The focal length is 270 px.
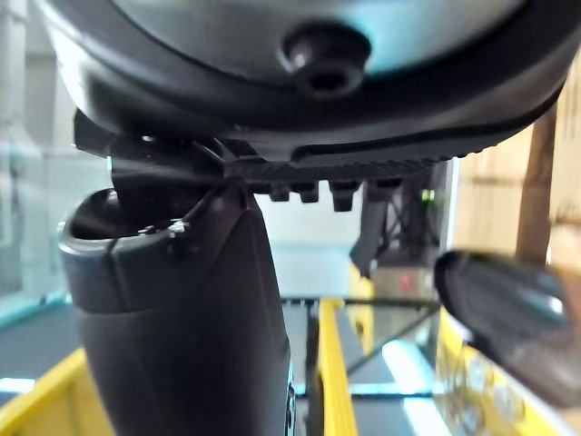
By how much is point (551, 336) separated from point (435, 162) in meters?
0.305

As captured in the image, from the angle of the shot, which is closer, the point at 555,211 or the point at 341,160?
the point at 341,160

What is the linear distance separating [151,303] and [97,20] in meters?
0.049

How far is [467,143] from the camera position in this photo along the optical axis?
6.2 centimetres

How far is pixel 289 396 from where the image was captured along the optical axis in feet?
0.344

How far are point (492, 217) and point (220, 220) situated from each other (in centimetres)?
39.4

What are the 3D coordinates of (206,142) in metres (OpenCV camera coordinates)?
(-0.021, -0.018, 0.063)

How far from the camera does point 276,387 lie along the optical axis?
0.079m

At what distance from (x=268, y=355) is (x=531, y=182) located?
357 mm

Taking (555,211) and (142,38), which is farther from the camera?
(555,211)

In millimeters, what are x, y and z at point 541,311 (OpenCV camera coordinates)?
(244, 89, 271)

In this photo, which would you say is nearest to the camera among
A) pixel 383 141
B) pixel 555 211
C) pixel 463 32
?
pixel 463 32

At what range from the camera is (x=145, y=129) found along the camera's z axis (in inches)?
2.30

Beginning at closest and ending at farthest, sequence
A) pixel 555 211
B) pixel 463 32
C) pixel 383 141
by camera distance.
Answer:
pixel 463 32 < pixel 383 141 < pixel 555 211

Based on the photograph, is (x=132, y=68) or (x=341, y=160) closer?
(x=132, y=68)

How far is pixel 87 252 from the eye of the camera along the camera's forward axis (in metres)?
0.047

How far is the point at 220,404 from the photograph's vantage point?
0.061m

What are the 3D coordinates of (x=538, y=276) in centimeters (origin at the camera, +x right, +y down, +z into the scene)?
(24.8, 5.6, 27.9)

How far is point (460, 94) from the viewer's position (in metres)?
0.051

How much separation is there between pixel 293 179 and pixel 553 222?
0.325 metres

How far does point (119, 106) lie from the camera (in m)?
0.054

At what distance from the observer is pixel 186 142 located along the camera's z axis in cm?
6.1

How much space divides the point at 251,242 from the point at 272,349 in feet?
0.102
